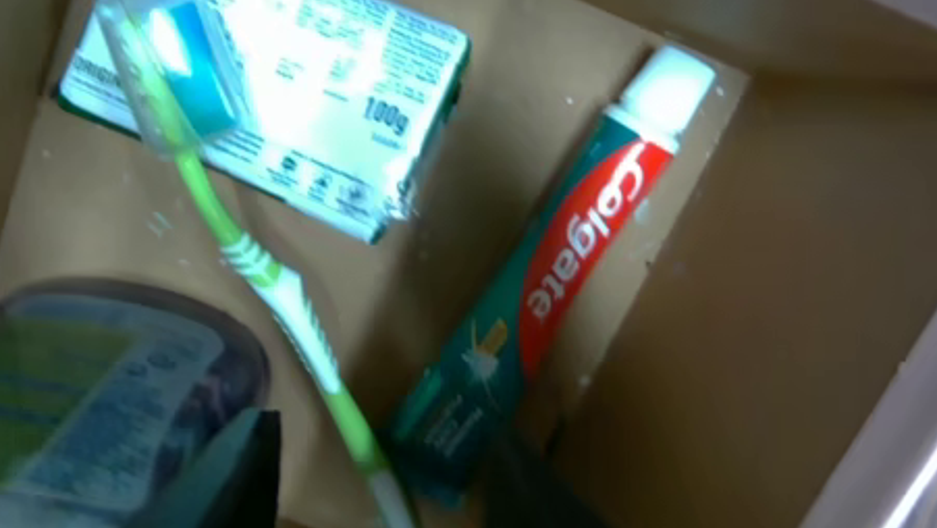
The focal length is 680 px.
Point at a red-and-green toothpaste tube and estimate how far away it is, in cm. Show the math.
Pixel: (460, 404)
Edge pixels: (411, 482), (683, 51)
Apparent size = sqrt((683 - 411)^2 + (482 - 51)^2) = 510 px
True size ≈ 14.1 cm
Distance = focal length * true size / apparent size = 680 * 14.1 / 510 = 18.8 cm
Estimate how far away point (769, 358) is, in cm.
13.5
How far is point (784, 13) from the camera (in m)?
0.115
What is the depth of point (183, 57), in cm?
14.4
